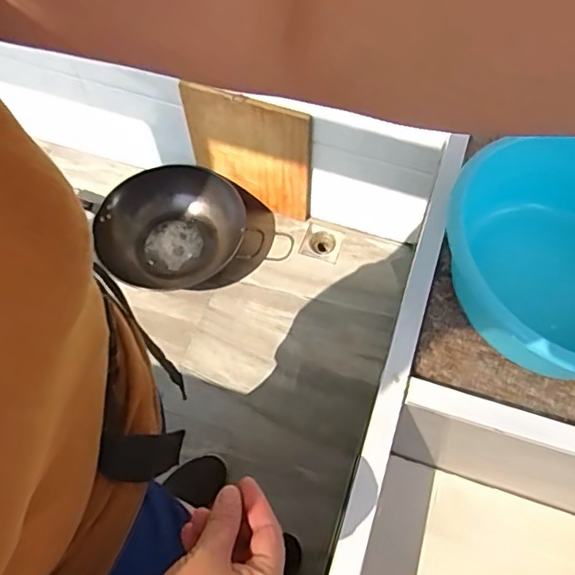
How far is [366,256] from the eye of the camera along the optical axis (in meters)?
1.475

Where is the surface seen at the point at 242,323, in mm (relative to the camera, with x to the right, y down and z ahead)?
(-106, 85, 1382)

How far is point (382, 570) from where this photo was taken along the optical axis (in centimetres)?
71.3

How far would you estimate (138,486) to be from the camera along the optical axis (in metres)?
0.424

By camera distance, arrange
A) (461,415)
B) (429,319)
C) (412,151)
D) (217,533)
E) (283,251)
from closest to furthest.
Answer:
1. (217,533)
2. (461,415)
3. (429,319)
4. (412,151)
5. (283,251)

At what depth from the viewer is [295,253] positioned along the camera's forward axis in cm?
148.5

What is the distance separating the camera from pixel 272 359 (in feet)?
4.420

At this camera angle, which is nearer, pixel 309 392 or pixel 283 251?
pixel 309 392

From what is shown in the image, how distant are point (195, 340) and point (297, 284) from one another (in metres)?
0.286

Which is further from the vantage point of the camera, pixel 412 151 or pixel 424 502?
pixel 412 151

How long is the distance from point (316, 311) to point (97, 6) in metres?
1.236

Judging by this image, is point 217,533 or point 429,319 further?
point 429,319

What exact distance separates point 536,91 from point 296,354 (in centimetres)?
121.1

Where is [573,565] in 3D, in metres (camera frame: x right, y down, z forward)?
(0.363, 0.353, 0.710)

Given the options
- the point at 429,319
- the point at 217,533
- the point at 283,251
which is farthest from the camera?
the point at 283,251

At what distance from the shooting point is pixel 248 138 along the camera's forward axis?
1.291 metres

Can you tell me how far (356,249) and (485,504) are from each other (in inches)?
33.25

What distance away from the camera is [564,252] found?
67.9 centimetres

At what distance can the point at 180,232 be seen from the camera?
4.844 ft

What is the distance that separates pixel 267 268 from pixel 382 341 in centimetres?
34.6

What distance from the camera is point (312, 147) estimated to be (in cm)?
126.1

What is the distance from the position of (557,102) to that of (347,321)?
1233 mm

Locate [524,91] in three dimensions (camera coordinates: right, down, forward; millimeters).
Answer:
(78, -64, 175)
